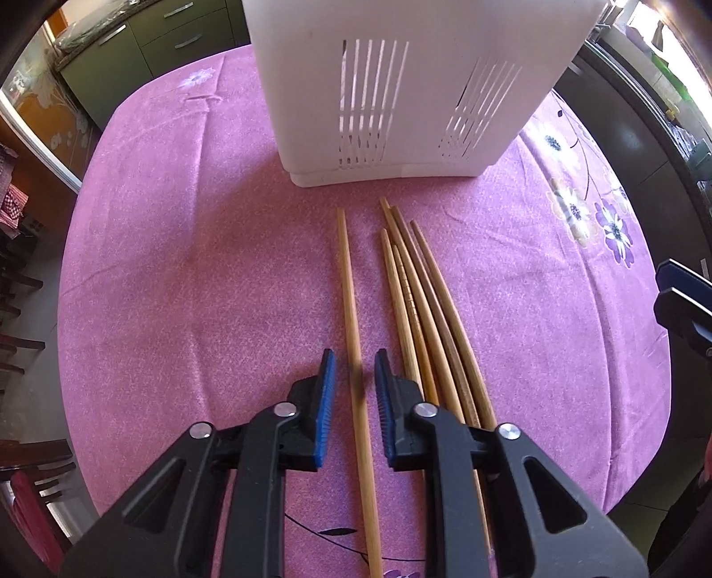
(1) Distance of the pink worktop located at (x=177, y=266) from the lens, in centimeters? Just the number.
Solution: 13.8
(2) How much farther than the point at (x=399, y=109) is the point at (x=196, y=292) from the camera, in centimeters? Just the number.
Solution: 3.6
(3) Can you estimate how far the pink worktop located at (x=177, y=266) is from the holder located at (x=400, y=89), in centimeters? Just the number.
Solution: 14.9
(4) the holder located at (x=400, y=89) further from lens than the point at (x=187, y=249)
(Y/N)
Solution: N
(5) What's the range from the camera to the point at (x=463, y=312), in centimeters? Just the number.
Solution: 14.0
(6) Taking the point at (x=264, y=320) as the reference, how far behind it is the point at (x=564, y=214) in depth, in centimeters? Just the number.
Solution: 3.1
